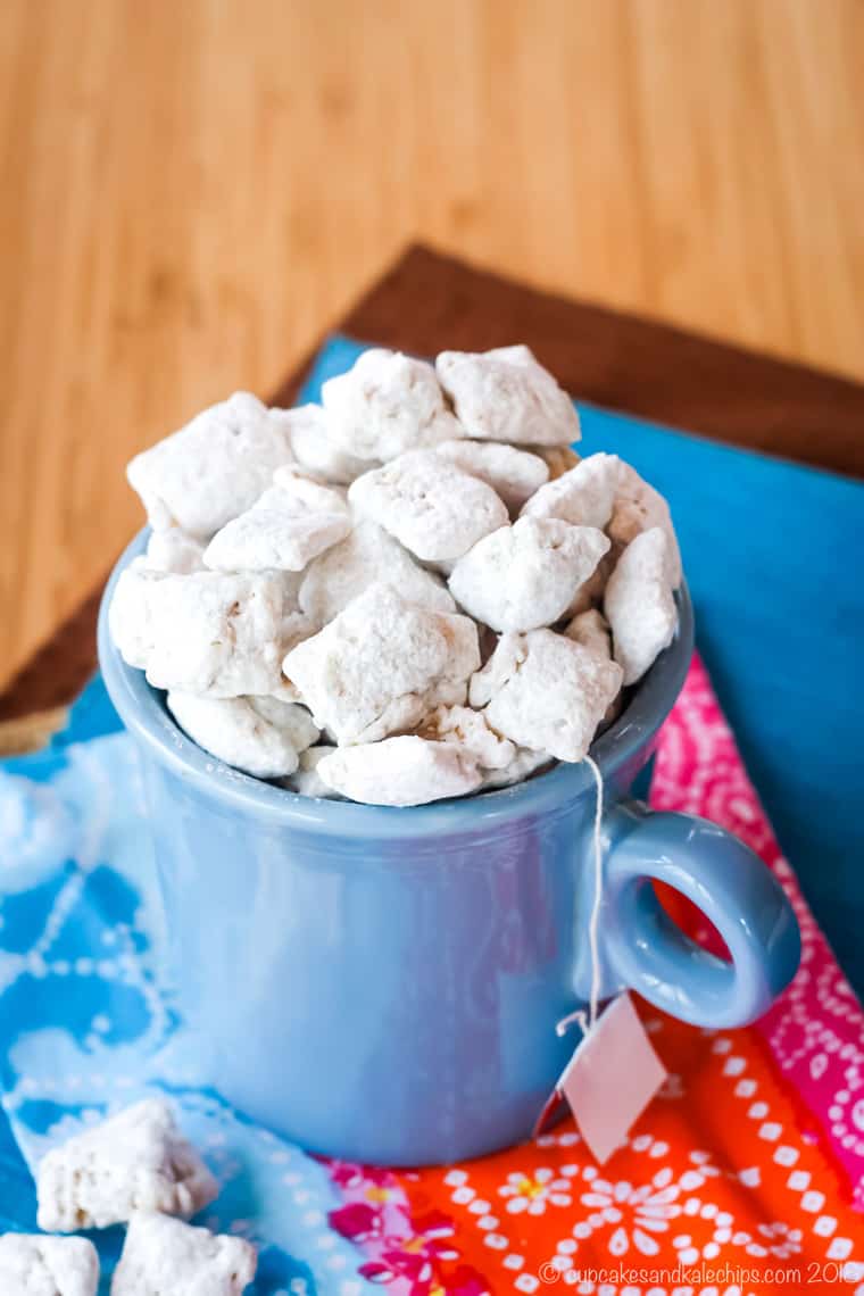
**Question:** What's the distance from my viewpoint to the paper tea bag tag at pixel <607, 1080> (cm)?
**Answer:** Approx. 36.8 centimeters.

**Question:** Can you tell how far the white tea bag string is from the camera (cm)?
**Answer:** Approx. 34.3 centimeters.

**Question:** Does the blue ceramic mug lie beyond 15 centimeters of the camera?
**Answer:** Yes.

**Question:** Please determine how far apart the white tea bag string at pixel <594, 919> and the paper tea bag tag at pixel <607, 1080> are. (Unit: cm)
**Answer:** Approx. 3.8 centimeters.

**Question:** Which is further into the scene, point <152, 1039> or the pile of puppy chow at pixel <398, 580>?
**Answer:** Point <152, 1039>.

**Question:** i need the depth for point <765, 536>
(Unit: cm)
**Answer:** Approx. 49.3 centimeters.

